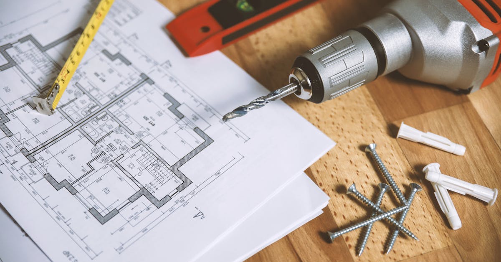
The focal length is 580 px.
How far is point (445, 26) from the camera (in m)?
0.347
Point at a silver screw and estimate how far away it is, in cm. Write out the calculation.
Location: (367, 222)
Edges: (329, 236), (406, 207)
Size in the image = √((406 - 329)² + (236 - 207)²) = 82 px
Actual size ≈ 4.7 cm
Depth = focal length × actual size / size in the image = 580 × 4.7 / 82 = 33.2 cm
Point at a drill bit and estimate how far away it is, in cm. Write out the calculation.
Location: (262, 101)
Edges: (222, 119), (298, 85)
Size in the image = √((298 - 222)² + (119 - 85)²) = 83 px
Actual size ≈ 4.9 cm
Depth = focal length × actual size / size in the image = 580 × 4.9 / 83 = 34.2 cm
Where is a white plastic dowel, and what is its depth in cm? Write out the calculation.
Location: (459, 184)
Edges: (423, 170), (495, 199)
Size in the image = √((495 - 423)² + (199 - 170)²) = 78 px
Actual size ≈ 4.6 cm
Depth = focal length × actual size / size in the image = 580 × 4.6 / 78 = 34.2 cm
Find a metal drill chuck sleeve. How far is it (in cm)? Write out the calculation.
Location: (336, 67)
Edges: (291, 80), (373, 49)
Size in the image = √((373 - 291)² + (80 - 49)²) = 88 px
Actual size ≈ 5.1 cm
Depth = focal length × actual size / size in the image = 580 × 5.1 / 88 = 33.6 cm
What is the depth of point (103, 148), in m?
0.345
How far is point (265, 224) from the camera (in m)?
0.326
